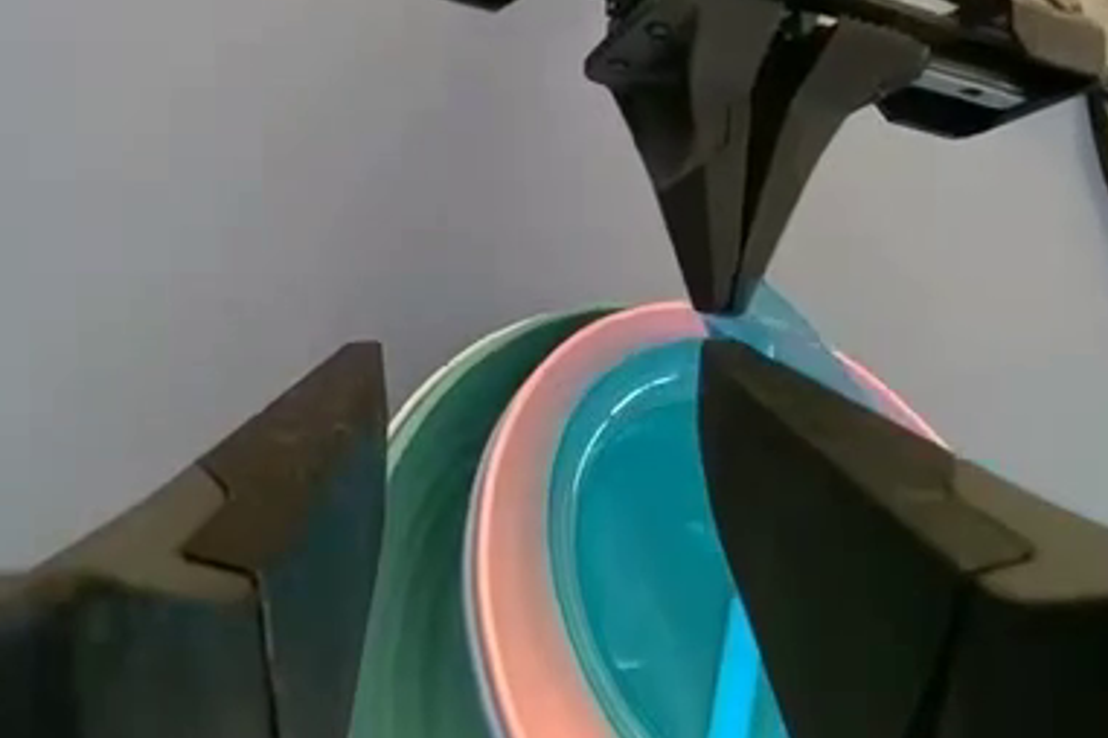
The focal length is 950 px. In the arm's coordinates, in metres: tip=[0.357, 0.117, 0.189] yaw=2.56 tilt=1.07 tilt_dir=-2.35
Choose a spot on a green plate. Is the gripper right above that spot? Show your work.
Green plate: pixel (420, 722)
Going straight down, the gripper lands at: (247, 725)
Error right in the image: about 0.036 m
Error up in the image: about -0.002 m
Image right, in the arm's axes = (cos(yaw), sin(yaw)) = (cos(2.56), sin(2.56)) = (-0.836, 0.549)
Image up, in the arm's axes = (-sin(yaw), cos(yaw)) = (-0.549, -0.836)
Move = error right * image right + error up * image up = 0.036 * (-0.836, 0.549) + (-0.002) * (-0.549, -0.836) = (-0.029, 0.021) m
Goal = tip + move = (0.357, 0.117) + (-0.029, 0.021) = (0.328, 0.138) m
Distance to move = sqrt((-0.029)^2 + 0.021^2) = 0.036 m
Lined up (within 0.02 m)? 0.036 >= 0.02, so no
